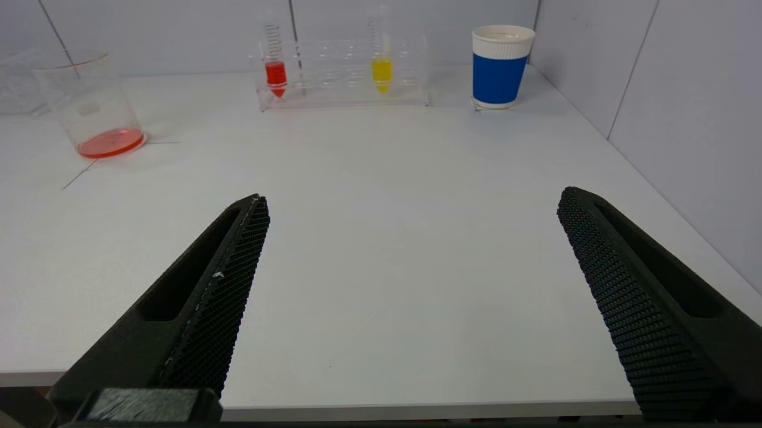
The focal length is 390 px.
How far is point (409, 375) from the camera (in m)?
0.226
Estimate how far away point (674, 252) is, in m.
0.301
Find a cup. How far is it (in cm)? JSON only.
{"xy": [501, 40], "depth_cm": 45.9}
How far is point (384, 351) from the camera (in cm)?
24.0
